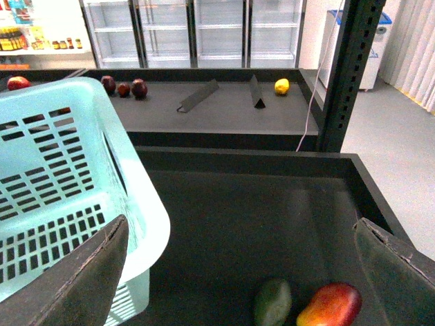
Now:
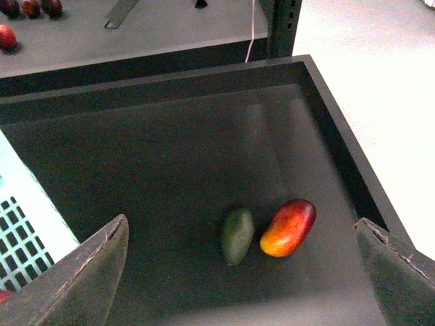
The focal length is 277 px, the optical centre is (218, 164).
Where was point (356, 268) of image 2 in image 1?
on the gripper
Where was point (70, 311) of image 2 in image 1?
on the gripper
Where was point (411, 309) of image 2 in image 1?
on the gripper
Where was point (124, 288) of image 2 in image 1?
on the gripper
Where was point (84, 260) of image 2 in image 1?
on the gripper
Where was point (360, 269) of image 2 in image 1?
on the gripper
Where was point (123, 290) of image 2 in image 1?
on the gripper
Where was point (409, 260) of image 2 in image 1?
on the gripper
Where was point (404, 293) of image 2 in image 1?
on the gripper
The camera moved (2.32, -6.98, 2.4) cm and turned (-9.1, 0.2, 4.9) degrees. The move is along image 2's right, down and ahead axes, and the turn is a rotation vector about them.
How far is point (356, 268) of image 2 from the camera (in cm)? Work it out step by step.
Match in image 1: it moves with the camera, so can't triangulate
Estimated depth ≈ 9.2 cm
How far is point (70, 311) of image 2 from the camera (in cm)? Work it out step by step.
Match in image 1: it moves with the camera, so can't triangulate
Estimated depth ≈ 6.3 cm
